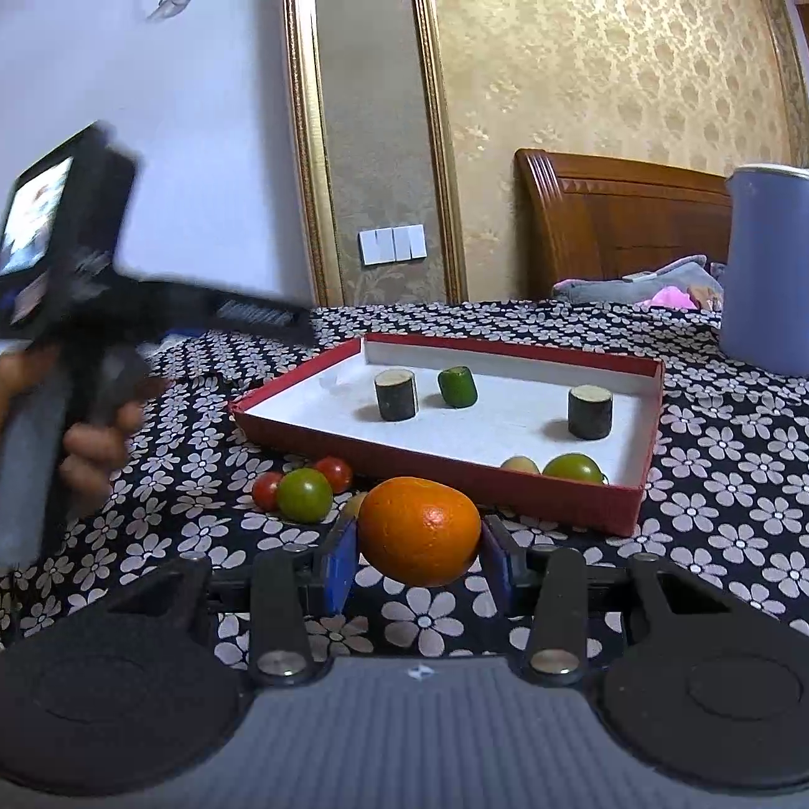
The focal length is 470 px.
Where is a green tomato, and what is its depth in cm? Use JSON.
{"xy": [303, 493], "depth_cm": 26.9}
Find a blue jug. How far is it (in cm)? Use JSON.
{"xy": [781, 318], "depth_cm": 38.0}
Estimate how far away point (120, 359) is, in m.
0.18
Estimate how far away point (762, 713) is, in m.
0.04
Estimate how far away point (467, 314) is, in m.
0.69
